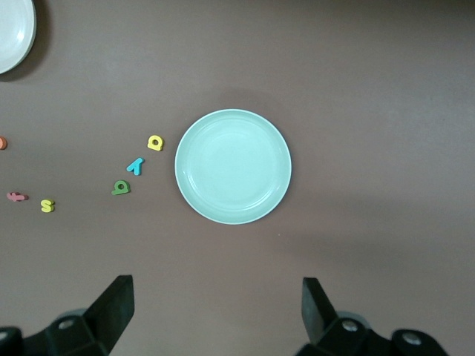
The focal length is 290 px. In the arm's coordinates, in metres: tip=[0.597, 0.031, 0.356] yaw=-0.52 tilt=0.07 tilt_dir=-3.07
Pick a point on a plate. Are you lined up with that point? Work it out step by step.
Plate: pixel (233, 165)
Spot straight below the gripper: (242, 181)
Error right in the picture ~ -0.016 m
Error up in the picture ~ 0.030 m
Picture right, in the arm's axes = (cos(yaw), sin(yaw)) = (cos(-0.52), sin(-0.52)) = (0.868, -0.497)
Picture up, in the arm's axes = (-sin(yaw), cos(yaw)) = (0.497, 0.868)
Move = error right * picture right + error up * picture up = -0.016 * (0.868, -0.497) + 0.030 * (0.497, 0.868) = (0.001, 0.034) m
New position = tip + move = (0.597, 0.031) + (0.001, 0.034) = (0.598, 0.065) m
Length of the move = sqrt(0.001**2 + 0.034**2) = 0.034 m
Lined up (within 0.02 m)? 0.034 >= 0.02, so no
